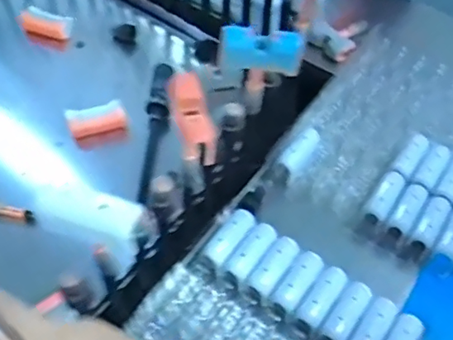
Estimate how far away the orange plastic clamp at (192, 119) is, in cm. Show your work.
Opposite edges: (178, 72), (207, 166)
True size ≈ 8.1 cm
Size in the image = sqrt((207 - 178)^2 + (166 - 72)^2) = 98 px
Focal length ≈ 540 px
Distance from the camera = focal length * true size / size in the image = 540 * 8.1 / 98 = 44.6 cm
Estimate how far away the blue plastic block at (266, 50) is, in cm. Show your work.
Opposite edges: (219, 47), (303, 56)
True size ≈ 8.0 cm
Size in the image = sqrt((303 - 219)^2 + (56 - 47)^2) = 84 px
Distance from the camera = focal length * true size / size in the image = 540 * 8.0 / 84 = 51.4 cm
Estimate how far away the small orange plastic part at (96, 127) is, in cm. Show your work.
Opposite edges: (69, 130), (126, 114)
True size ≈ 8.4 cm
Size in the image = sqrt((126 - 69)^2 + (130 - 114)^2) = 59 px
Distance from the camera = focal length * true size / size in the image = 540 * 8.4 / 59 = 76.9 cm
